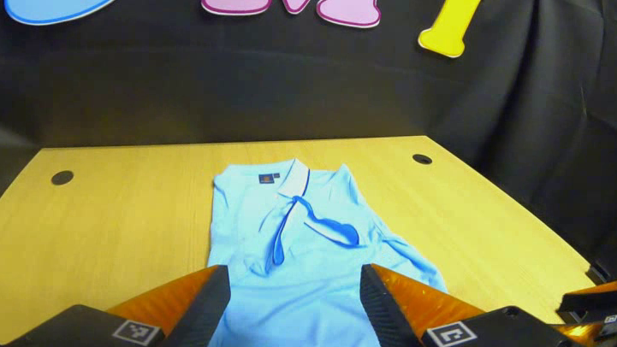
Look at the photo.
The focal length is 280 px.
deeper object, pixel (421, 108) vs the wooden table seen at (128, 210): pixel (421, 108)
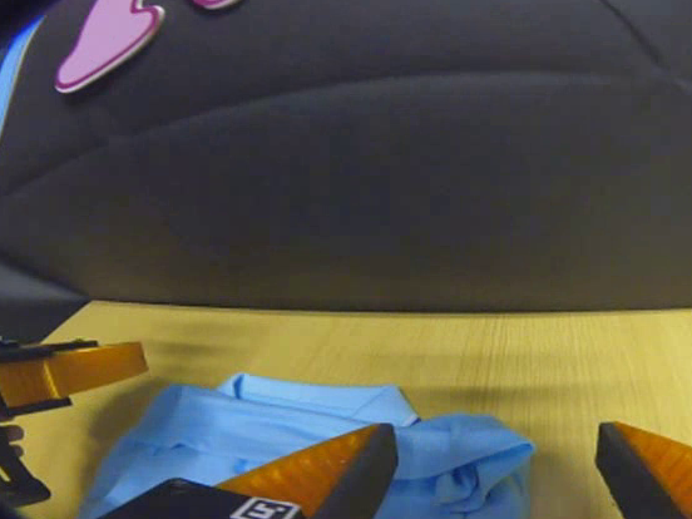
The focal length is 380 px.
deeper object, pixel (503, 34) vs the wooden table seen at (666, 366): the wooden table seen at (666, 366)
